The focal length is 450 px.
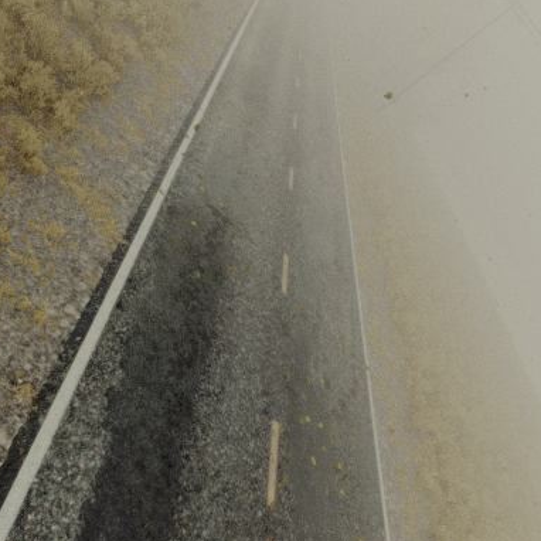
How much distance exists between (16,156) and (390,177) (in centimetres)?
2414

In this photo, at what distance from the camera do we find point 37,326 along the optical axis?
5.87 m

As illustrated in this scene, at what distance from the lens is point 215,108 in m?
13.7

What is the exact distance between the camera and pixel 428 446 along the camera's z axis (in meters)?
13.1

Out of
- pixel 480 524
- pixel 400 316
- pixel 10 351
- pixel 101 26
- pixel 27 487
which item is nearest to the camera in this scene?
pixel 27 487

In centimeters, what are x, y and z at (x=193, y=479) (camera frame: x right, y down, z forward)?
(-107, 290, 616)

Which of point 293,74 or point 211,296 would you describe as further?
point 293,74

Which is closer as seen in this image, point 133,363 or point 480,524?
point 133,363

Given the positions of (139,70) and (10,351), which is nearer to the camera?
(10,351)

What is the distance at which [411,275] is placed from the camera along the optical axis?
20.4 metres

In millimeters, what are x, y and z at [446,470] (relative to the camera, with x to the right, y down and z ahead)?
(4962, 5664, 12694)

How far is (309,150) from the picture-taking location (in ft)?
60.7

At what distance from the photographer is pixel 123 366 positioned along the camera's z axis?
20.8ft

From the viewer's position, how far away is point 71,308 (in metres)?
6.39

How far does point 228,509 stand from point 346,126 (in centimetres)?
2550

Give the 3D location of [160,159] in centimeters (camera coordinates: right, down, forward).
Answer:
(-247, -247, 1019)

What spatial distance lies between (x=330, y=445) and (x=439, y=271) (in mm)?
18649

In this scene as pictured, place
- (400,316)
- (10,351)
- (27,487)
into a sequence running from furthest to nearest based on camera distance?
(400,316) > (10,351) > (27,487)

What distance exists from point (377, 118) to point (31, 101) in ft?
114

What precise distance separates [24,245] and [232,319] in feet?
12.7

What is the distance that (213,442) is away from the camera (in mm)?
6762
